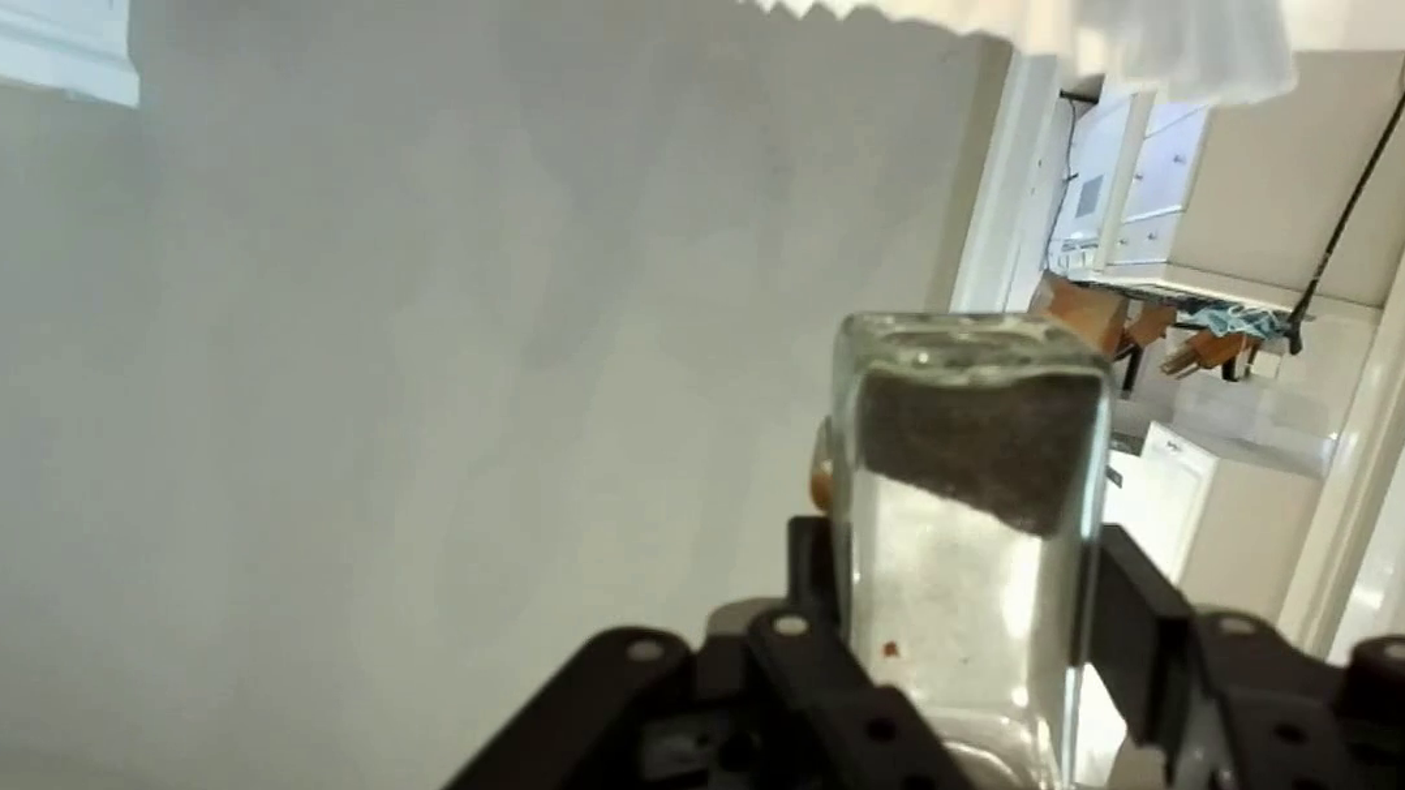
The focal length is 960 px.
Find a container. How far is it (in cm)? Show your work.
Pixel: (952, 627)
Edge pixels: (831, 530), (1095, 558)
Size in the image = √((1095 - 831)² + (558 - 530)²) = 265 px
Real size ≈ 4.2 cm
Distance from the camera = focal length × real size / size in the image = 960 × 4.2 / 265 = 15.2 cm
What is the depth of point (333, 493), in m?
1.928
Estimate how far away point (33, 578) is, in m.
2.053
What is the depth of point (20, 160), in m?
1.852
